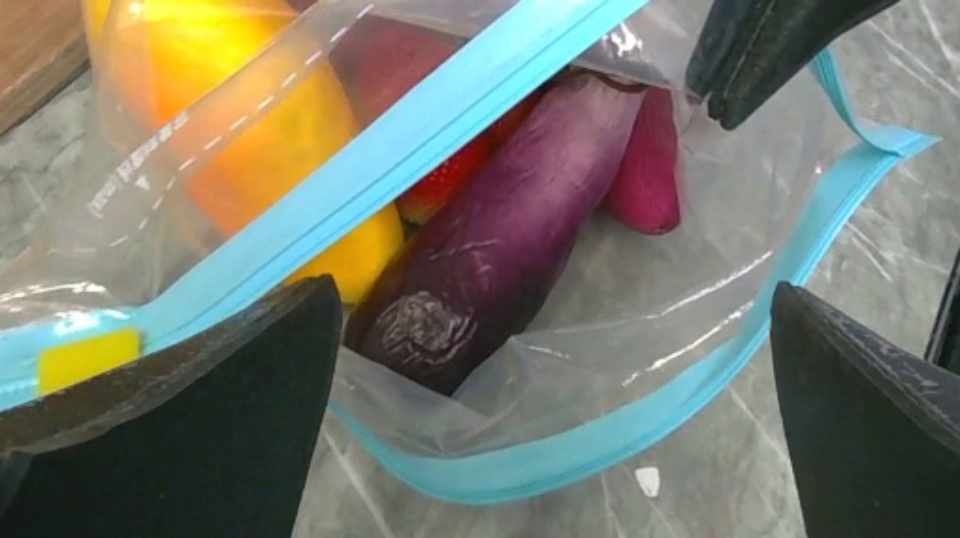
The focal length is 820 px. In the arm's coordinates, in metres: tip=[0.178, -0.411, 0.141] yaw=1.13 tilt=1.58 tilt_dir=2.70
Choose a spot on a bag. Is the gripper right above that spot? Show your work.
Bag: pixel (369, 0)
Where the gripper would land: (450, 518)
Error right in the picture: about -0.046 m
Error up in the picture: about 0.067 m
Picture right, in the arm's axes = (cos(yaw), sin(yaw)) = (cos(1.13), sin(1.13)) = (0.427, 0.904)
Picture up, in the arm's axes = (-sin(yaw), cos(yaw)) = (-0.904, 0.427)
Move = error right * picture right + error up * picture up = -0.046 * (0.427, 0.904) + 0.067 * (-0.904, 0.427) = (-0.080, -0.013) m
New position = tip + move = (0.178, -0.411) + (-0.080, -0.013) = (0.098, -0.424) m
Distance to move = sqrt((-0.080)^2 + (-0.013)^2) = 0.081 m
Lined up (within 0.02 m)? 0.081 >= 0.02, so no
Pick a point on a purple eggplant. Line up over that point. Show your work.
Purple eggplant: pixel (458, 294)
Where the gripper would land: (450, 518)
Error right in the picture: about -0.012 m
Error up in the picture: about 0.042 m
Picture right, in the arm's axes = (cos(yaw), sin(yaw)) = (cos(1.13), sin(1.13)) = (0.427, 0.904)
Picture up, in the arm's axes = (-sin(yaw), cos(yaw)) = (-0.904, 0.427)
Move = error right * picture right + error up * picture up = -0.012 * (0.427, 0.904) + 0.042 * (-0.904, 0.427) = (-0.043, 0.007) m
New position = tip + move = (0.178, -0.411) + (-0.043, 0.007) = (0.135, -0.404) m
Distance to move = sqrt((-0.043)^2 + 0.007^2) = 0.044 m
Lined up before the move (within 0.02 m)? 0.044 >= 0.02, so no
